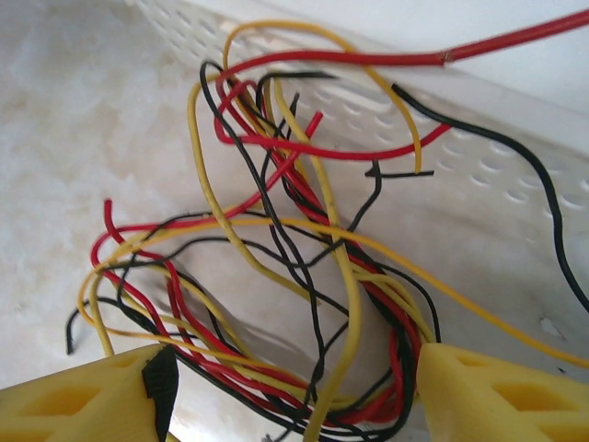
[request] What's the range from the camera to the point at <116, 309>, in inches? Roughly is fine. Answer in JSON.
[reply] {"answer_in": 7}
[request] What's the distance from my viewpoint to the point at <477, 315>, in inches? Roughly is fine. Answer in JSON.
[reply] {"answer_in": 6}
[request] Distance of the point at <574, 401> from camera < 1.1 in? Answer in JSON.
[reply] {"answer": false}
[request] Judging from the image, how far is the point at <574, 401> from the point at <75, 110>, in inches? Roughly is fine. Answer in JSON.
[reply] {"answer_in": 11}
[request] Next, the distance between the point at <147, 99> and the point at <477, 315>. Give it in inches. Roughly is fine. Answer in JSON.
[reply] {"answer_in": 9}
[request] Would you say the point at <192, 417> sits under 5 in away from the camera? Answer in JSON.
[reply] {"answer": false}
[request] quick check: the point at <75, 110> or the point at <378, 78> closer to cam? Answer in JSON.
[reply] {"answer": "point at <378, 78>"}
[request] How much distance lies between the point at <192, 417> and the point at <116, 309>, point to point, in inches? Roughly is fine. Answer in JSON.
[reply] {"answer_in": 3}
